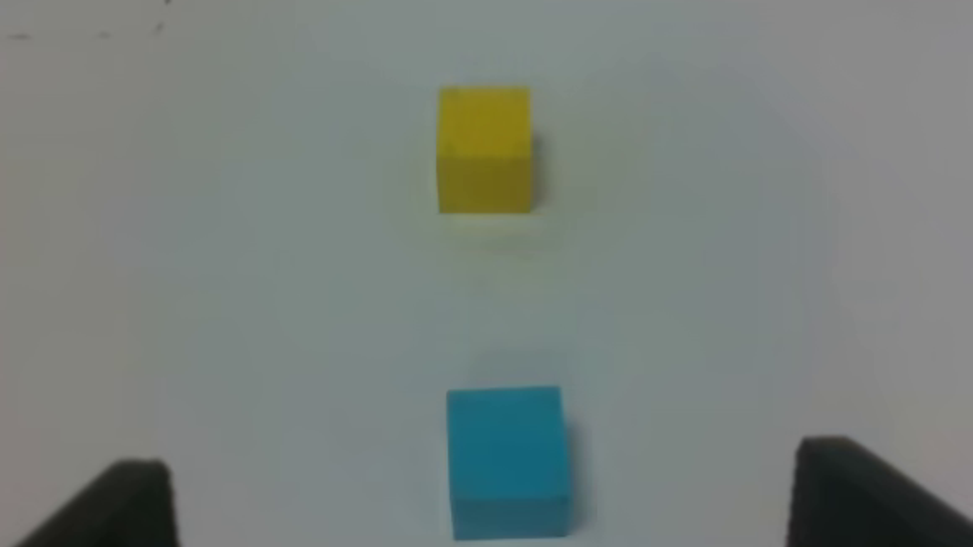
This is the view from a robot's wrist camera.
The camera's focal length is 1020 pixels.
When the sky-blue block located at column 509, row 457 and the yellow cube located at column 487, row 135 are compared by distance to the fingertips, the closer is the sky-blue block.
